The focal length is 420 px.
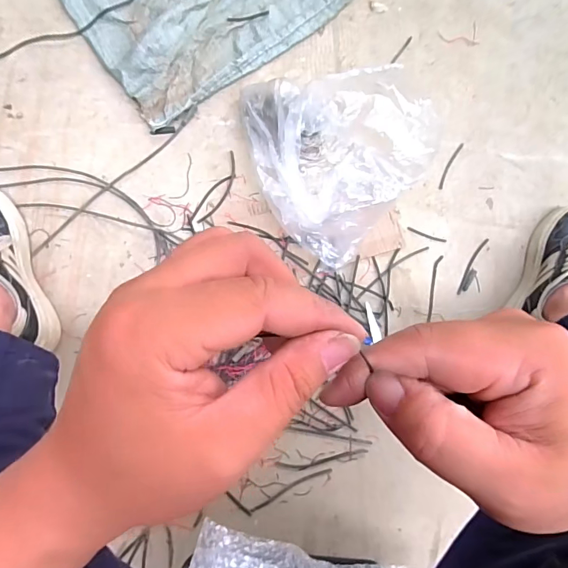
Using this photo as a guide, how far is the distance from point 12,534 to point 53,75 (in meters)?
0.74

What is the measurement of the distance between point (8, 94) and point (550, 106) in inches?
37.04

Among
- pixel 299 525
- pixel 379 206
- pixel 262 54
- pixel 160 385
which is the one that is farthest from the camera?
pixel 262 54

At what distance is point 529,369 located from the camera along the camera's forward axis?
14.1 cm

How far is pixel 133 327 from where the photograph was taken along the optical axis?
0.409ft

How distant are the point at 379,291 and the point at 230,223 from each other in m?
0.27

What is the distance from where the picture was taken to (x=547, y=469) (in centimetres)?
13.9

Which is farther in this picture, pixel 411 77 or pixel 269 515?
pixel 411 77

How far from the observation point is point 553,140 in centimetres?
77.8

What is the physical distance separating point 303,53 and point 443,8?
284 millimetres

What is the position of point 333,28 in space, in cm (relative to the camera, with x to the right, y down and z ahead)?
(8.8, -45.3, 74.5)

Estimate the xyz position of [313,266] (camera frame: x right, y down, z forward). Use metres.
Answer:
(0.048, -0.028, 0.682)

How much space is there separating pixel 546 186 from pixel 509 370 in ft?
2.51

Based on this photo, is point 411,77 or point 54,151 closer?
point 54,151

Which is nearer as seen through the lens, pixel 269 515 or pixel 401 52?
pixel 269 515

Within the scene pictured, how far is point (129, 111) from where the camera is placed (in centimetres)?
68.5

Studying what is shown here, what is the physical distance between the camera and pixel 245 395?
0.14m

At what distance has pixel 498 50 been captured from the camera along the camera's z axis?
0.78 m

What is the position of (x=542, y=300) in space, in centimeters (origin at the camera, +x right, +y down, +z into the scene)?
(38.8, 2.5, 63.2)

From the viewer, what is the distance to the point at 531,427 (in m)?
0.14

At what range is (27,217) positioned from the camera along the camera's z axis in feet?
2.13

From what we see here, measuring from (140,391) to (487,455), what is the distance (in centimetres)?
11.2

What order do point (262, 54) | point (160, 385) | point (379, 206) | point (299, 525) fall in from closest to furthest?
point (160, 385) → point (379, 206) → point (299, 525) → point (262, 54)
